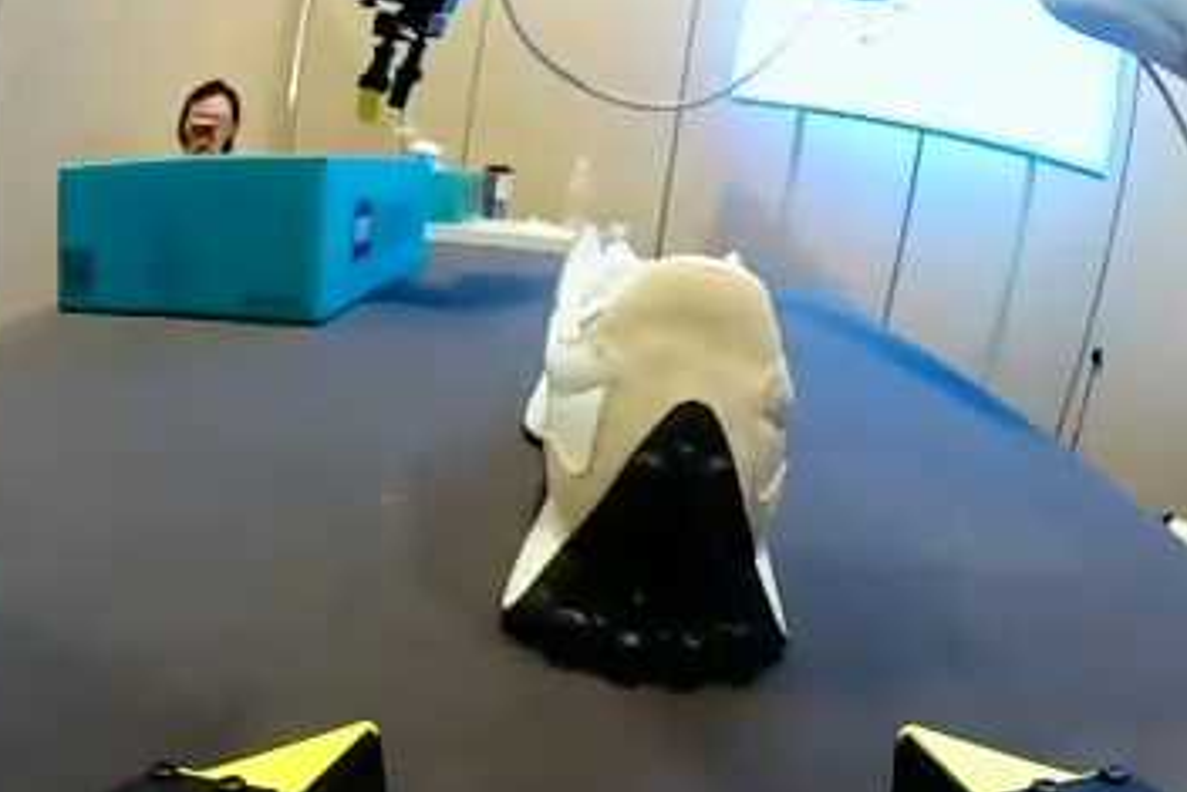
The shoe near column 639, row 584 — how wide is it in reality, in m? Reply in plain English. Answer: The real-world width of the shoe near column 639, row 584 is close to 0.07m.
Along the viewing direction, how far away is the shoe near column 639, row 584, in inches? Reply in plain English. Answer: The shoe near column 639, row 584 lies at roughly 8in from the camera.
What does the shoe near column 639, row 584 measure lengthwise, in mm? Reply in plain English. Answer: A ruler laid along the shoe near column 639, row 584 would read about 126mm.
